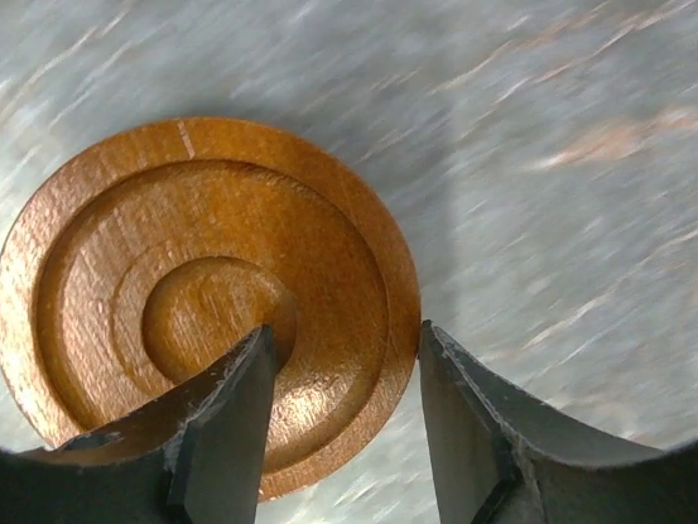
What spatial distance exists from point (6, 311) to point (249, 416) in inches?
2.80

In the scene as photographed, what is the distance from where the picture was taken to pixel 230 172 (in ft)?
0.445

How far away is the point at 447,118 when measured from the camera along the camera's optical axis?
0.486ft

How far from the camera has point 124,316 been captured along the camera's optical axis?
0.459 feet

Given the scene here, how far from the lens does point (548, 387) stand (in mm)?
176

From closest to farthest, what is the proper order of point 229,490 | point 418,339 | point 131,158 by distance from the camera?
point 229,490 < point 131,158 < point 418,339

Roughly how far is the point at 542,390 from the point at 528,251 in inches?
1.89

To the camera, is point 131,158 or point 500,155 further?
point 500,155

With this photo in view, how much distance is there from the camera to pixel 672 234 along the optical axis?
0.168 meters

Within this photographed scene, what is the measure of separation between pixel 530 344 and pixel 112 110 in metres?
0.136

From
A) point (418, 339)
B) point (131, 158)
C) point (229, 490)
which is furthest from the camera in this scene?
point (418, 339)

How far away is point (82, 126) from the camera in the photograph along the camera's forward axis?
13.5cm

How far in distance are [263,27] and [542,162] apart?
84 mm

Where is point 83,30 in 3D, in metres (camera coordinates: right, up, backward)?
(-0.063, 0.055, -0.130)

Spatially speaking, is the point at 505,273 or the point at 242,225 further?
the point at 505,273

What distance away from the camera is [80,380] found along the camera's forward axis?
5.59 inches

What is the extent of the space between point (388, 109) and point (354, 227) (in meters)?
0.033

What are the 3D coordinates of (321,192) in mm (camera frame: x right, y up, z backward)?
(-7, 17, -137)

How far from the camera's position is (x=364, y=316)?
148mm

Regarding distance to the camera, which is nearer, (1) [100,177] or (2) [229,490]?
(2) [229,490]

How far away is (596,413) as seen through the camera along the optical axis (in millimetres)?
182

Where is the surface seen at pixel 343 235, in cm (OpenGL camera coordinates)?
(-0.1, 0.7, -14.2)
